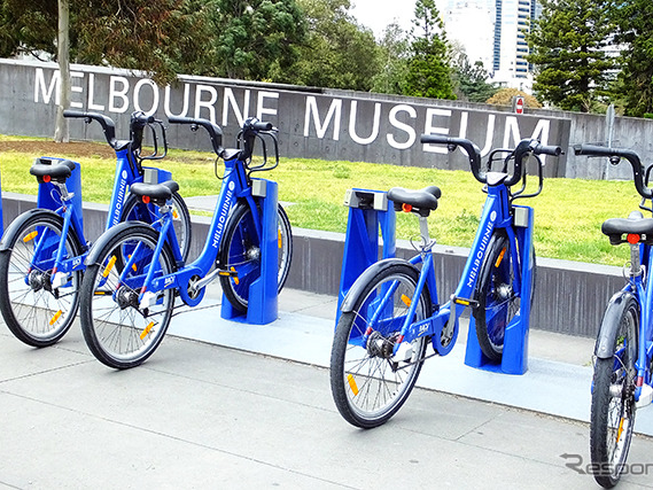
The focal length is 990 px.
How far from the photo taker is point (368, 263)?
589 centimetres

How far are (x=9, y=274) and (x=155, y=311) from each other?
2.95ft

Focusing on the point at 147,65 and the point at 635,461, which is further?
the point at 147,65

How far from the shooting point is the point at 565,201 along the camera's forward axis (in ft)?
41.9

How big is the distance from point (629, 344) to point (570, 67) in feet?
180

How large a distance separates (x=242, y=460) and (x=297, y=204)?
7.15 m

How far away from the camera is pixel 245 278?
684 cm

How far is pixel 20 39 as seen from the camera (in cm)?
3623

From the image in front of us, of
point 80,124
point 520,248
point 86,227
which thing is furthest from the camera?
point 80,124

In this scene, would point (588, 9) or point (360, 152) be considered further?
point (588, 9)

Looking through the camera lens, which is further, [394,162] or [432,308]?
[394,162]

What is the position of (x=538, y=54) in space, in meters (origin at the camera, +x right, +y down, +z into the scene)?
(12.38, -11.11, 57.35)

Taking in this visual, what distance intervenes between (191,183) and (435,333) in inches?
351

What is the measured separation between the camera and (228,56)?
51.1m

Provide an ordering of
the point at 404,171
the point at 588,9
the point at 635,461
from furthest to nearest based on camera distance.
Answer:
the point at 588,9 > the point at 404,171 > the point at 635,461

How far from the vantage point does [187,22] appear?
69.8 ft

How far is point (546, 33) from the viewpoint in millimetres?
56412

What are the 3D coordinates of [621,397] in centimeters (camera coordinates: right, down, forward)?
(119, 62, 397)

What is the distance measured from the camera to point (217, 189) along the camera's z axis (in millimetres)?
12870

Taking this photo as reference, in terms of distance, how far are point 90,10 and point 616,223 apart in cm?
1710

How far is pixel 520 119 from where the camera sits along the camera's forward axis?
55.4ft

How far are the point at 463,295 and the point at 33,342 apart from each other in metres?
2.61

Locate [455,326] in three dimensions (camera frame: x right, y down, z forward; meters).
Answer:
(0.68, 0.43, 5.20)
